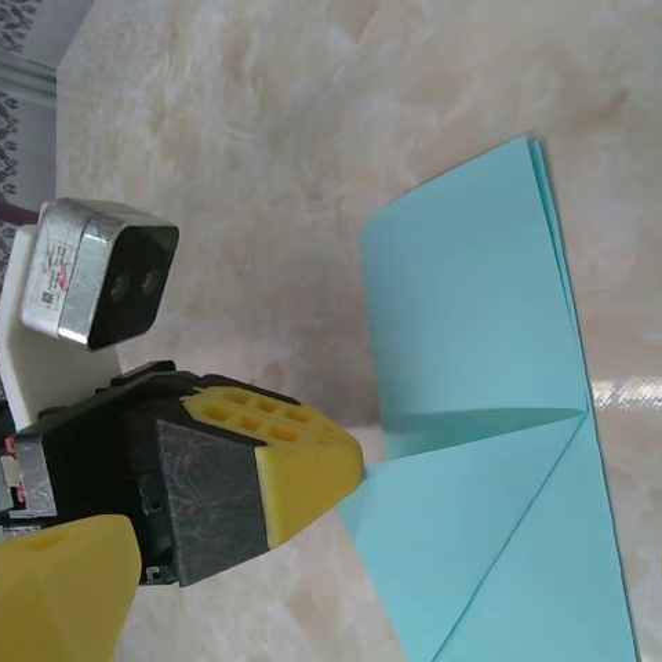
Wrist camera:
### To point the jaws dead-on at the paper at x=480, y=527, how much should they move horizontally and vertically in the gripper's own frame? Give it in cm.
right: 2.9 cm and down: 7.5 cm

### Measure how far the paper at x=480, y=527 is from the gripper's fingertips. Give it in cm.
11.2 cm

